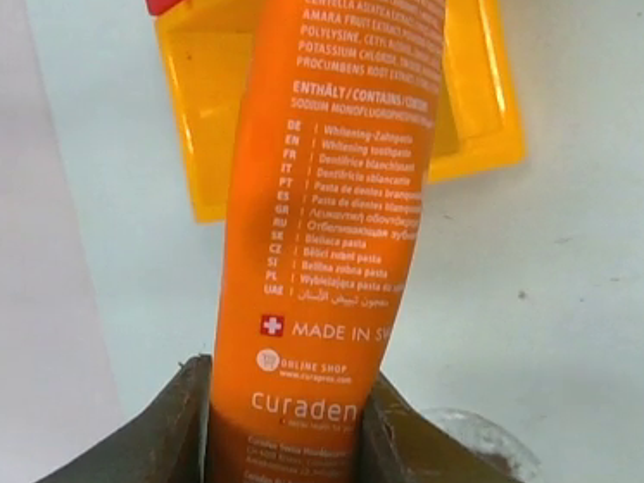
The point at (x=289, y=175) appears at a camera distance of 100 millimetres.
Of the point at (x=406, y=340) and the point at (x=622, y=302), the more distant from the viewpoint is the point at (x=406, y=340).
Comparing the point at (x=75, y=140) with the point at (x=444, y=342), the object at greater depth is the point at (x=75, y=140).
The point at (x=242, y=269) lies at roughly 104 millimetres from the camera.
The z-distance from the camera to the point at (x=297, y=301) is 103 millimetres.
distance from the point at (x=297, y=301) to the point at (x=289, y=175) is roughly 19 millimetres
Straight-line distance, the point at (x=406, y=340) to the point at (x=444, y=342): 27 millimetres.
